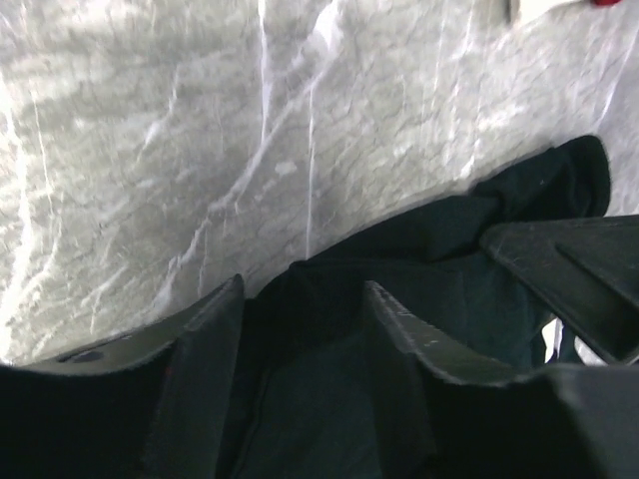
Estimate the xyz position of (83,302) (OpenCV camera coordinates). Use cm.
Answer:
(-7.9, 2.0, 13.0)

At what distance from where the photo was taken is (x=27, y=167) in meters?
0.114

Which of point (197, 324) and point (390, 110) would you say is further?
point (390, 110)

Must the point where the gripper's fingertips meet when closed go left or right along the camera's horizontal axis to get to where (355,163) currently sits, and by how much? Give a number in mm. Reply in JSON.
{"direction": "right", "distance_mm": 22}

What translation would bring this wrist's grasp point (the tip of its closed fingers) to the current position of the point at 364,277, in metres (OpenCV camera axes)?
(0.027, -0.002, 0.026)

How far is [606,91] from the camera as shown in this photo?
25.6cm

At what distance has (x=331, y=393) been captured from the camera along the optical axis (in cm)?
18.4

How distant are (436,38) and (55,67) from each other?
0.151 meters

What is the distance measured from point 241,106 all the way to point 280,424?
13.5 cm

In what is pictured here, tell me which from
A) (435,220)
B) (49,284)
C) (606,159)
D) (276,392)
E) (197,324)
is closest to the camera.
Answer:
(197,324)

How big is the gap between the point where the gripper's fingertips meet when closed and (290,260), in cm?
2.0

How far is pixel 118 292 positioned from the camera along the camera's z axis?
0.135m

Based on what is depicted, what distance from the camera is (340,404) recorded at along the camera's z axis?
0.188 m

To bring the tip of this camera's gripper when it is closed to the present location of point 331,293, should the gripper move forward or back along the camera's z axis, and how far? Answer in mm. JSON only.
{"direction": "forward", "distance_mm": 20}

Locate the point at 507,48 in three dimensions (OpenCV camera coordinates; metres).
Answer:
(0.098, -0.100, 0.200)

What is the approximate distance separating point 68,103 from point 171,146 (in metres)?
0.031

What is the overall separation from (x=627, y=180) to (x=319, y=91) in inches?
11.02

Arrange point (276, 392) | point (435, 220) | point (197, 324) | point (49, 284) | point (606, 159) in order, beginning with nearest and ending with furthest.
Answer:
point (197, 324) → point (49, 284) → point (276, 392) → point (435, 220) → point (606, 159)

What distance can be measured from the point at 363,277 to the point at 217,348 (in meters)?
0.084

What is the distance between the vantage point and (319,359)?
0.174 metres

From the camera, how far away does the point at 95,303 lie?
132 millimetres

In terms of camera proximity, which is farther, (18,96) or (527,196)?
(527,196)

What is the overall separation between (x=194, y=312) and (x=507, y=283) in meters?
0.188

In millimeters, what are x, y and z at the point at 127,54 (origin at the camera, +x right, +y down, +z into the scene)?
(-59, -58, 119)

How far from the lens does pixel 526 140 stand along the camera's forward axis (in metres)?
0.226

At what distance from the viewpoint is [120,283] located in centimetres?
13.4
